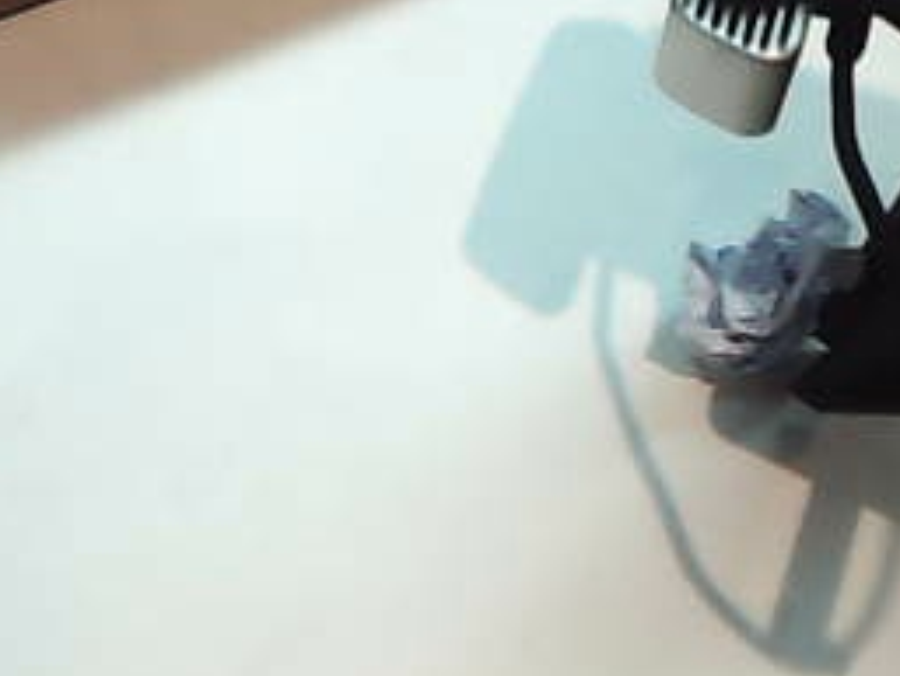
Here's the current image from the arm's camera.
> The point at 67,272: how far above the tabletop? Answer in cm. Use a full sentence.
Relative to the tabletop, the height of the point at 67,272 is 0.0 cm.
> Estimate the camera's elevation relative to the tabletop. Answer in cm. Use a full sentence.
The camera is 33.4 cm above the tabletop.
